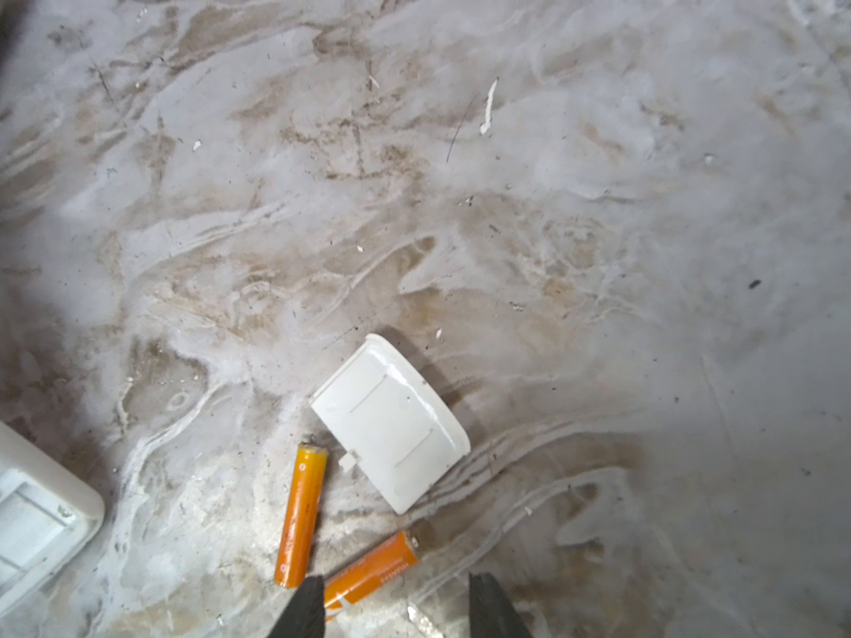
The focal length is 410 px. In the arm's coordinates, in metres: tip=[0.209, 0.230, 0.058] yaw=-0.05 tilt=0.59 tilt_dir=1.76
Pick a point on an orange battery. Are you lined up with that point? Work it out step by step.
Orange battery: at (311, 456)
Going straight down, the gripper lands at: (410, 547)
Gap right in the picture ≈ -0.032 m
Gap up in the picture ≈ 0.026 m
Picture right, in the arm's axes = (cos(yaw), sin(yaw)) = (cos(-0.05), sin(-0.05)) = (0.999, -0.050)
Picture up, in the arm's axes = (-sin(yaw), cos(yaw)) = (0.050, 0.999)
Move = gap right * picture right + gap up * picture up = -0.032 * (0.999, -0.050) + 0.026 * (0.050, 0.999) = (-0.031, 0.028) m
Target = tip + move = (0.209, 0.230) + (-0.031, 0.028) = (0.178, 0.258) m
Length of the move = sqrt((-0.031)^2 + 0.028^2) = 0.042 m
Lined up (within 0.02 m)? 0.042 >= 0.02, so no
